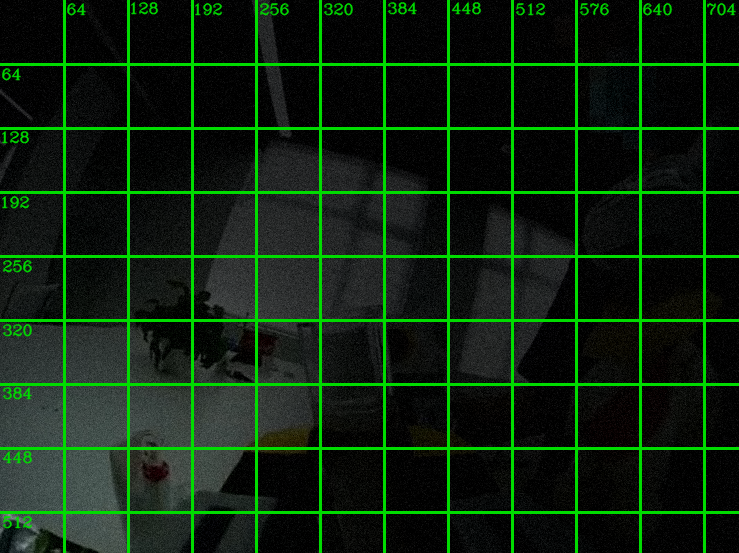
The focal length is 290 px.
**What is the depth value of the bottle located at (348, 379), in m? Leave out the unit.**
0.09

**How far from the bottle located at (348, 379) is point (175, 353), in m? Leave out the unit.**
1.06

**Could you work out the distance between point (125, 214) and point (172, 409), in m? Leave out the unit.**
2.81

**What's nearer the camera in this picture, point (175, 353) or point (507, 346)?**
point (175, 353)

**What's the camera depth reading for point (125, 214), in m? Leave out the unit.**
2.23

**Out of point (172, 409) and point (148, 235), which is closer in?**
point (172, 409)

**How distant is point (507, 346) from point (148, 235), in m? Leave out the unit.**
3.81

